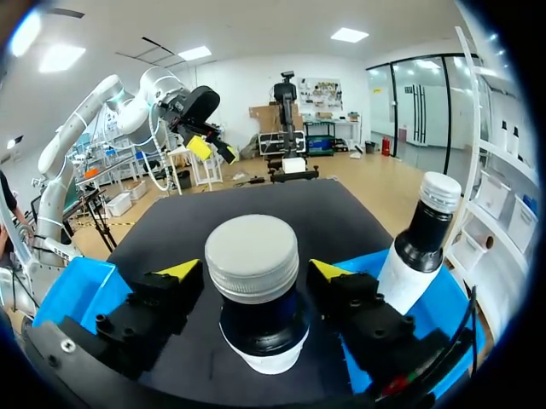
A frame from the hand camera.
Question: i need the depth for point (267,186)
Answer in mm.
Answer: 622

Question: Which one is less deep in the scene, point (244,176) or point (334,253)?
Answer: point (334,253)

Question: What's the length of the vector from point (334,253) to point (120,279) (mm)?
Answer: 395

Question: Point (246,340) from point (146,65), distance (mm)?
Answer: 4183

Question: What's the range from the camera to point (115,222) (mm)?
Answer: 1969

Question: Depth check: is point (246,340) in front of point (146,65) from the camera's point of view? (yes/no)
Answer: Yes

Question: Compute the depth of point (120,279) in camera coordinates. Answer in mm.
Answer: 216

